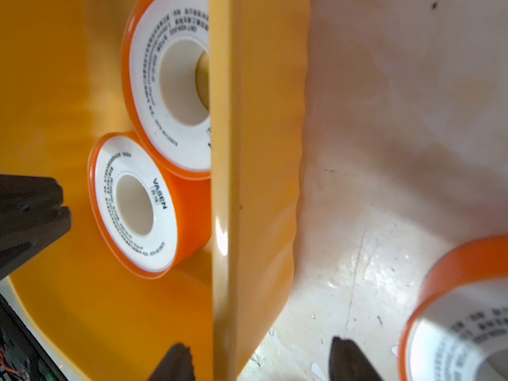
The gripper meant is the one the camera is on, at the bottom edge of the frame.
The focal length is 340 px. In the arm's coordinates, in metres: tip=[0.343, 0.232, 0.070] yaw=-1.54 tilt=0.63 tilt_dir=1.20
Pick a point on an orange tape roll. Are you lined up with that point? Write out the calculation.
Orange tape roll: pixel (171, 220)
Spot straight below the gripper: (340, 271)
Error right in the picture ~ -0.071 m
Error up in the picture ~ 0.014 m
Picture right, in the arm's axes = (cos(yaw), sin(yaw)) = (cos(-1.54), sin(-1.54)) = (0.031, -1.000)
Picture up, in the arm's axes = (-sin(yaw), cos(yaw)) = (1.000, 0.031)
Move = error right * picture right + error up * picture up = -0.071 * (0.031, -1.000) + 0.014 * (1.000, 0.031) = (0.012, 0.071) m
Goal = tip + move = (0.343, 0.232) + (0.012, 0.071) = (0.355, 0.303) m
Distance to move = sqrt(0.012**2 + 0.071**2) = 0.072 m
Lined up (within 0.02 m)? 0.072 >= 0.02, so no
